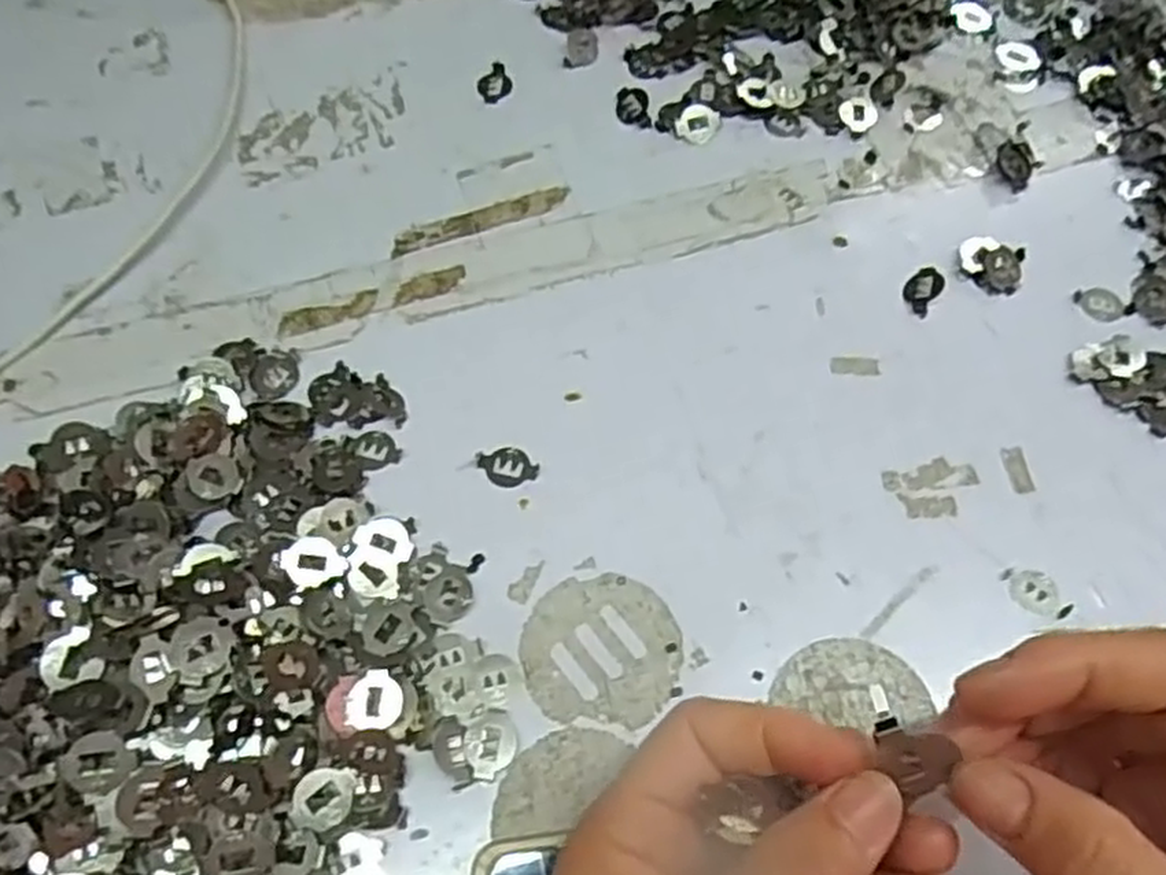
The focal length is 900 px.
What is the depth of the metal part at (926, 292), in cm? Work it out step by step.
Opposite edges: (939, 271), (911, 312)
True size ≈ 2.0 cm
Size in the image = √((939 − 911)² + (312 − 271)²) = 50 px
Distance = focal length × true size ÷ size in the image = 900 × 2.0 ÷ 50 = 36.0 cm
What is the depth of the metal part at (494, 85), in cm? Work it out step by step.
Opposite edges: (478, 94), (508, 74)
True size ≈ 1.7 cm
Size in the image = √((508 − 478)² + (94 − 74)²) = 36 px
Distance = focal length × true size ÷ size in the image = 900 × 1.7 ÷ 36 = 42.5 cm
